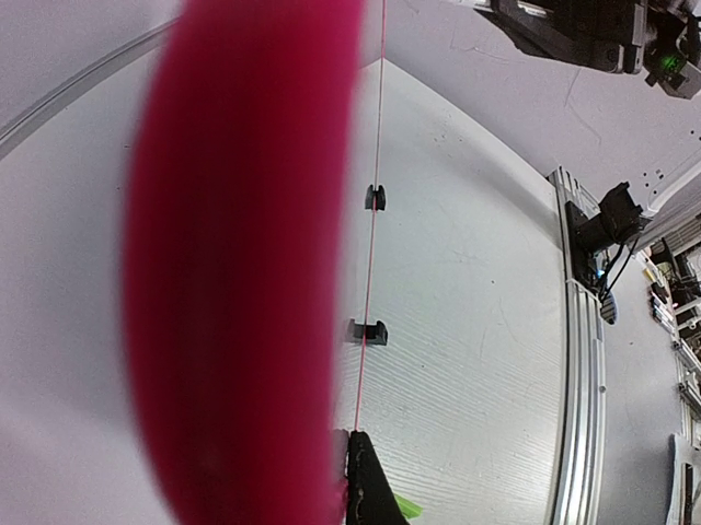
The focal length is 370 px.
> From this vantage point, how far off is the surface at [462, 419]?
0.336 m
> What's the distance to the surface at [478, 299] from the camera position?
0.424 m
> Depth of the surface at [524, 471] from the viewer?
0.333 m
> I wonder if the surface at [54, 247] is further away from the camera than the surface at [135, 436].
Yep
